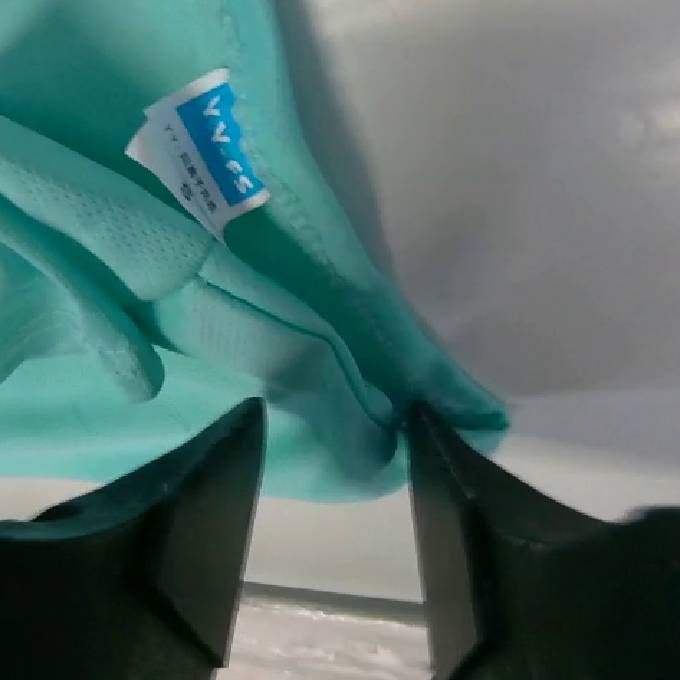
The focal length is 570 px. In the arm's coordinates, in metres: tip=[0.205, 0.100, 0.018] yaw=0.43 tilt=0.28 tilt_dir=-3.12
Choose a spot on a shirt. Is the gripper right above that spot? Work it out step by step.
Shirt: pixel (28, 288)
Spot straight below the gripper: (334, 413)
Error right in the image: about -0.057 m
Error up in the image: about 0.046 m
Image right, in the arm's axes = (cos(yaw), sin(yaw)) = (cos(0.43), sin(0.43)) = (0.909, 0.417)
Image up, in the arm's axes = (-sin(yaw), cos(yaw)) = (-0.417, 0.909)
Move = error right * image right + error up * image up = -0.057 * (0.909, 0.417) + 0.046 * (-0.417, 0.909) = (-0.071, 0.018) m
New position = tip + move = (0.205, 0.100) + (-0.071, 0.018) = (0.134, 0.118) m
Length of the move = sqrt((-0.071)^2 + 0.018^2) = 0.073 m
Lined up (within 0.02 m)? 0.073 >= 0.02, so no
